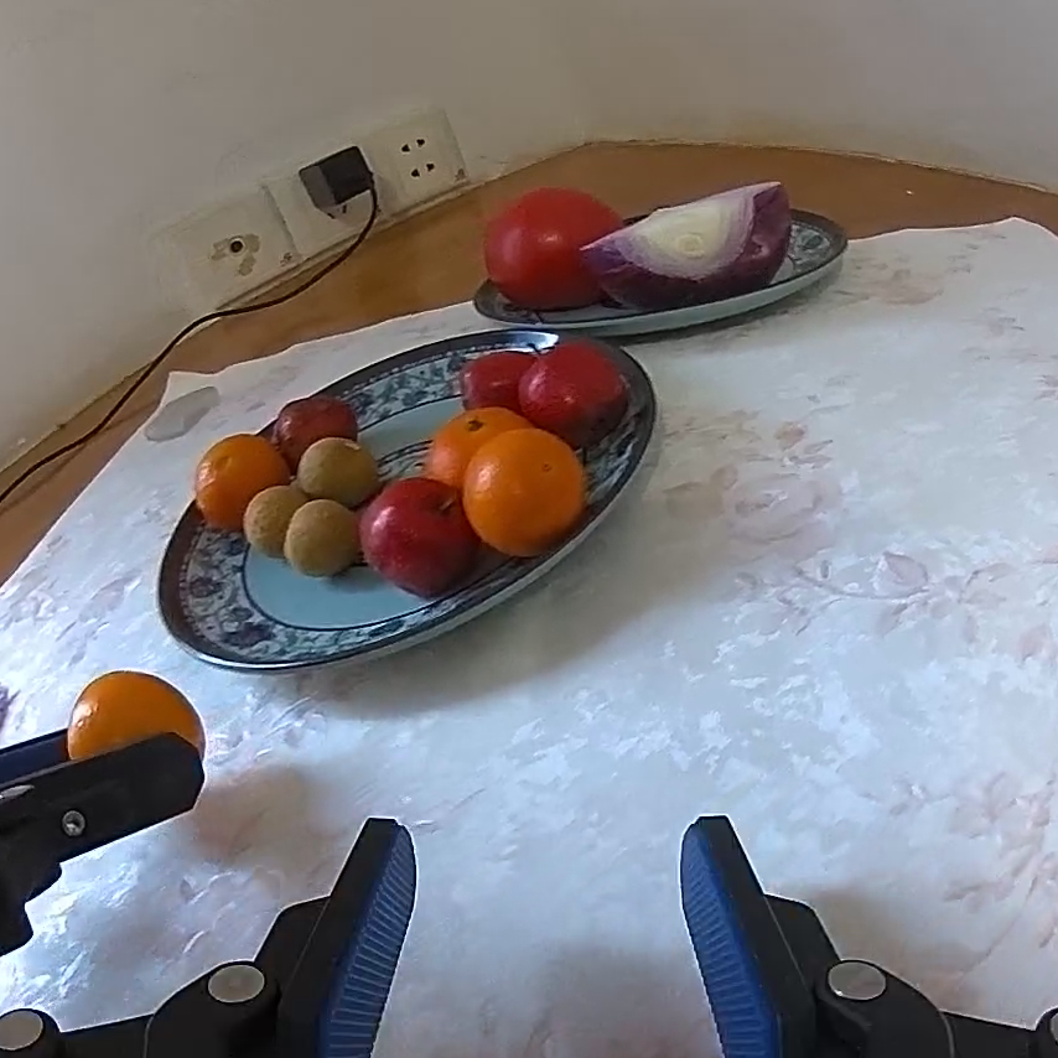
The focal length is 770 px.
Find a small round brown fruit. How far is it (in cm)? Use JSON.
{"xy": [319, 544], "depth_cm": 21.8}
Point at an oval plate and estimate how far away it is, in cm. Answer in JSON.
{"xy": [237, 606], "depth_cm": 23.1}
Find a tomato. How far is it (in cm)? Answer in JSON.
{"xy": [533, 242], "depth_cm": 30.0}
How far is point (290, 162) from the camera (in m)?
0.54
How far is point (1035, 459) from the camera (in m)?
0.18
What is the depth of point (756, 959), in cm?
8.2
